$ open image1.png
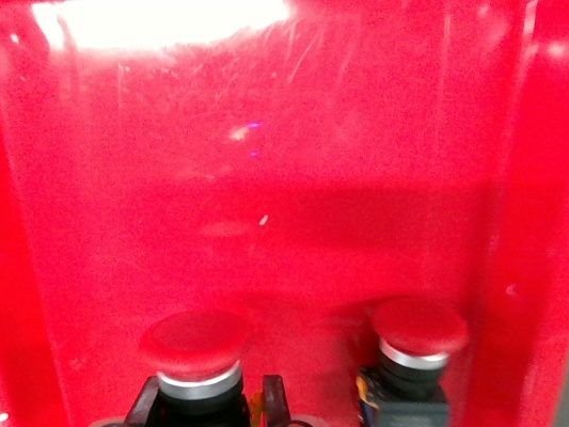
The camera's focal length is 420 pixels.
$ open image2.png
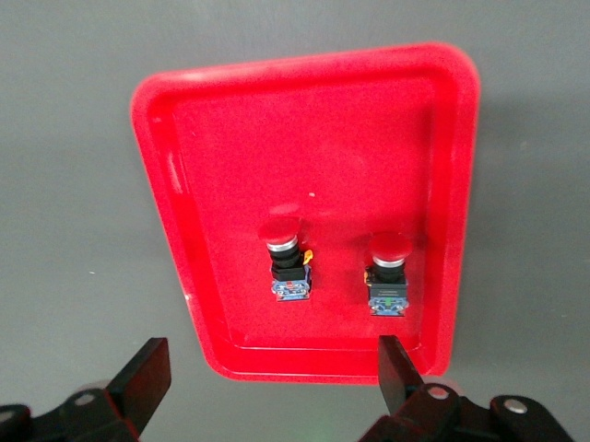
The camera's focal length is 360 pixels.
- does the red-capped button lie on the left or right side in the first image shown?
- Right.
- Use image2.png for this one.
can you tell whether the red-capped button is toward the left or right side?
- Right.
